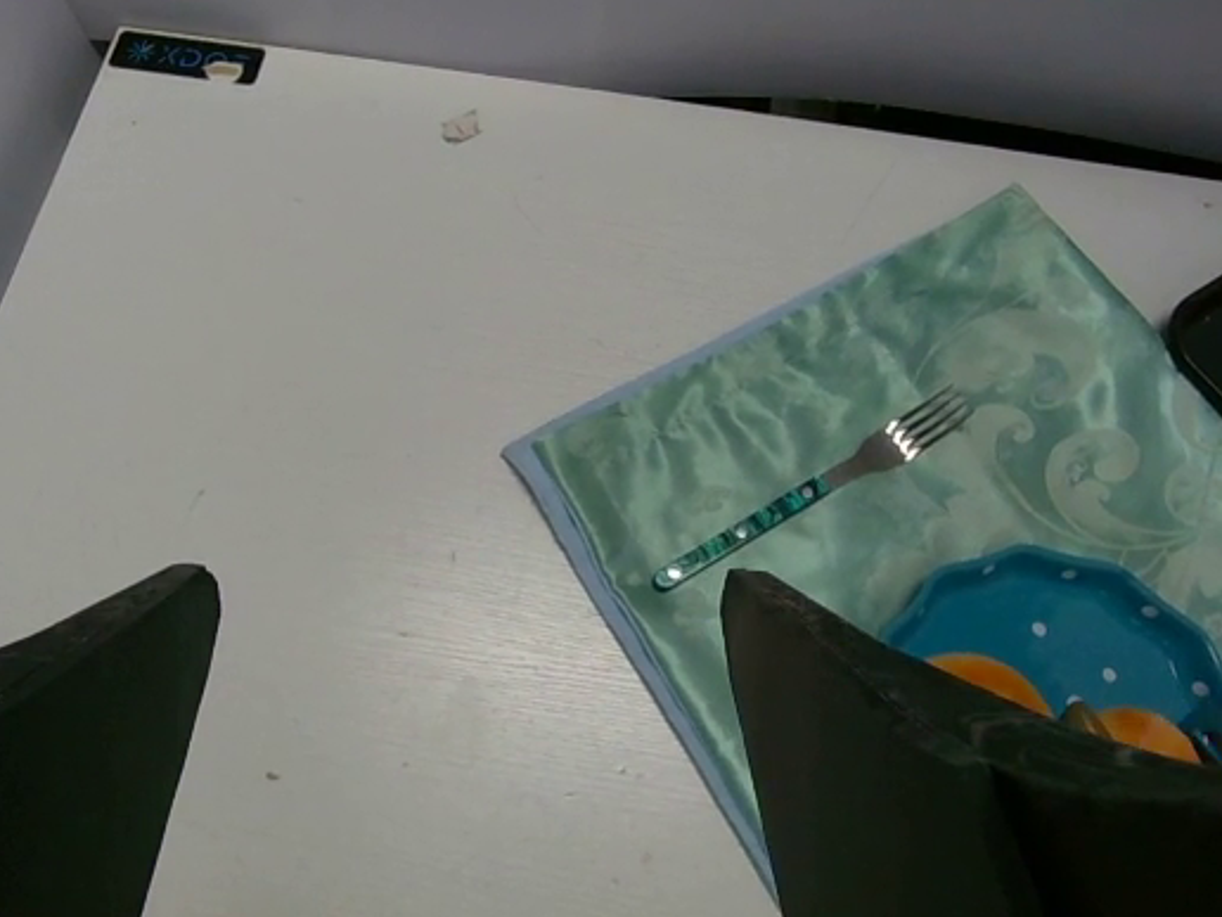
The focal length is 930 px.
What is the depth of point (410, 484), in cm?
55.3
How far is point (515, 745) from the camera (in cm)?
49.7
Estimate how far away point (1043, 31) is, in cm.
58.4
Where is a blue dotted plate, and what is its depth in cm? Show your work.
Pixel: (1076, 624)
Edges: (912, 602), (1220, 666)
Size in pixels = sqrt((1220 - 912)^2 + (666 - 602)^2) = 315 px
Actual size: about 16.6 cm
Depth = focal length * actual size / size in pixels = 930 * 16.6 / 315 = 49.0 cm
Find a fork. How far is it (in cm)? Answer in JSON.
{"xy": [891, 446], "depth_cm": 55.3}
